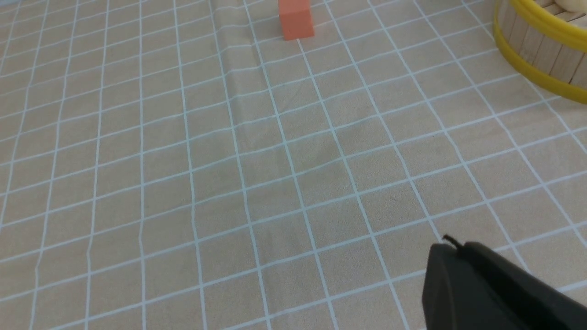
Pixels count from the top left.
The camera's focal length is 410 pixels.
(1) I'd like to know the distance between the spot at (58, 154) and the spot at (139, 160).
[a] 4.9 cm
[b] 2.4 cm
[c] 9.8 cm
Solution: c
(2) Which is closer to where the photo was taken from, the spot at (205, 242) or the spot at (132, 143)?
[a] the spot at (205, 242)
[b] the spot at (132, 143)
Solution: a
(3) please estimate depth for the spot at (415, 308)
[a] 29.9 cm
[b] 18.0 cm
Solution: a
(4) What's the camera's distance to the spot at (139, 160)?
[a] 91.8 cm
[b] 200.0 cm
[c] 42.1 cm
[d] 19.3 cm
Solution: c
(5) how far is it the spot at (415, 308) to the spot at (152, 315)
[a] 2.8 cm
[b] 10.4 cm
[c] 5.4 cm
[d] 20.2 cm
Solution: d
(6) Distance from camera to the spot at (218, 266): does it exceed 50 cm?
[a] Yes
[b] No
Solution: b
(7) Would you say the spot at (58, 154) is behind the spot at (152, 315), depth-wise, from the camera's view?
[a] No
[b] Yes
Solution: b
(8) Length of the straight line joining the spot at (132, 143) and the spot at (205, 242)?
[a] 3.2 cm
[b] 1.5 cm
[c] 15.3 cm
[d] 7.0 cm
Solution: c
